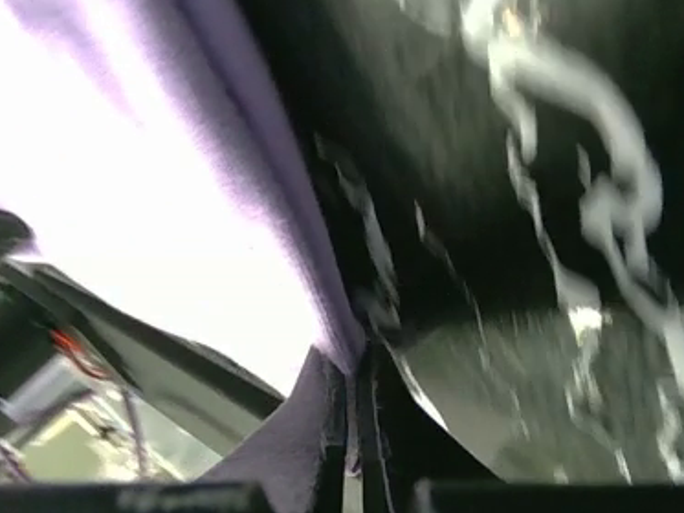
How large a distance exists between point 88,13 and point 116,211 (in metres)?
0.084

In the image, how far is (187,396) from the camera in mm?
391

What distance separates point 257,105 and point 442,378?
0.072 m

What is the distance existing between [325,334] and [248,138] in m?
0.038

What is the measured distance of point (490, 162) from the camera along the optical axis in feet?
0.308

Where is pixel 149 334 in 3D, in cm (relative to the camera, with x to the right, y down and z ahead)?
(-9.8, 4.0, 37.0)

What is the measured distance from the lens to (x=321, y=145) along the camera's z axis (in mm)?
119

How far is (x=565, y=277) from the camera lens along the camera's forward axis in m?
0.100

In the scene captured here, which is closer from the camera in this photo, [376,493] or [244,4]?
[376,493]

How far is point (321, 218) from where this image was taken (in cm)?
12.7

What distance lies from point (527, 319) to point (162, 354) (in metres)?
0.283

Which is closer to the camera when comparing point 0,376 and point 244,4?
point 244,4

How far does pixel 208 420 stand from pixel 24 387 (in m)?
0.186

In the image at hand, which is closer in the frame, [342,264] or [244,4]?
[244,4]

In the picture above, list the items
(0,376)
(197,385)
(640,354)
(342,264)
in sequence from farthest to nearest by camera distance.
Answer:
(0,376) > (197,385) > (342,264) > (640,354)

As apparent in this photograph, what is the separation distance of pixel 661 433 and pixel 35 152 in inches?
6.95

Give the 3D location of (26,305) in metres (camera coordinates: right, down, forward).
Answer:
(-0.220, 0.034, 0.506)

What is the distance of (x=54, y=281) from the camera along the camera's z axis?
428 millimetres

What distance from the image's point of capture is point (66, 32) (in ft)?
0.439

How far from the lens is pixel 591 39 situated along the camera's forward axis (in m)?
0.071

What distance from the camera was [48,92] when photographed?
16.4 centimetres

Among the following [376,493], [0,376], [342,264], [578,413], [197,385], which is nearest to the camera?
[376,493]

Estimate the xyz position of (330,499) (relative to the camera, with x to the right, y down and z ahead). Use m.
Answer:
(-0.001, 0.025, 0.073)
